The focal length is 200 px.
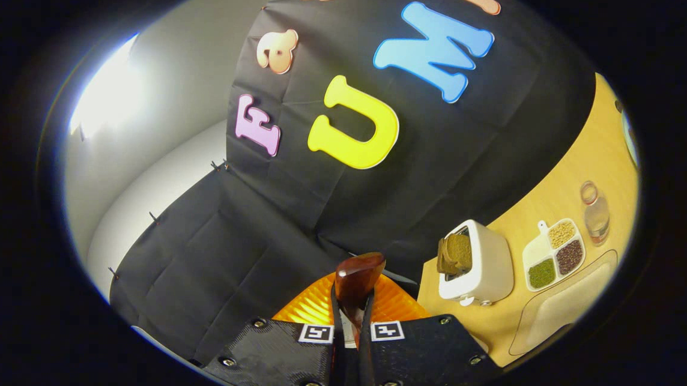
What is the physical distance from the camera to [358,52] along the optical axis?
0.452m

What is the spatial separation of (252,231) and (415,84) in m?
1.108

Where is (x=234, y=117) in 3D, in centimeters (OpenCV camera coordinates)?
(-57.9, -44.3, 83.1)

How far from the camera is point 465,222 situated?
0.423 meters

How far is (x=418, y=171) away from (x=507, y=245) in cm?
39.7

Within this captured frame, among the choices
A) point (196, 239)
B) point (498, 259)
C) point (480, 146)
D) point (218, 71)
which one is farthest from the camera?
point (218, 71)

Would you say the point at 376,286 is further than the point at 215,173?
No

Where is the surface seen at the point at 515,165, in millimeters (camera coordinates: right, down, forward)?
(537, -93, 420)

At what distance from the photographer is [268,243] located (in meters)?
0.997

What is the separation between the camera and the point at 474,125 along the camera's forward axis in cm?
43.5

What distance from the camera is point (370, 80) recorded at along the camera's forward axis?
49.8 centimetres

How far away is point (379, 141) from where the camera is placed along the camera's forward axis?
600mm

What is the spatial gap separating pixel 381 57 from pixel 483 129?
38.9 cm

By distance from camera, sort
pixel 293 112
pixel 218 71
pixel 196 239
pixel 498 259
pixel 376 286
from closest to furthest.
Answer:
pixel 376 286 < pixel 498 259 < pixel 293 112 < pixel 196 239 < pixel 218 71

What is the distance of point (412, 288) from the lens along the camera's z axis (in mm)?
832

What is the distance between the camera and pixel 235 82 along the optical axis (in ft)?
2.434

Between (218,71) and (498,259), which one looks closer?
(498,259)

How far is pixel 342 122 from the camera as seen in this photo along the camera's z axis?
2.065 ft

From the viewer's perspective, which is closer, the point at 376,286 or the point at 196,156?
the point at 376,286

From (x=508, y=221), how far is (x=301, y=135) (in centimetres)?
83.0

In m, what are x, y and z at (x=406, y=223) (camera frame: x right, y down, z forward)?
(0.248, 0.135, 0.725)

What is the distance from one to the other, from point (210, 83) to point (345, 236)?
2.308 m

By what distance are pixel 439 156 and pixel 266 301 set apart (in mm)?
1090
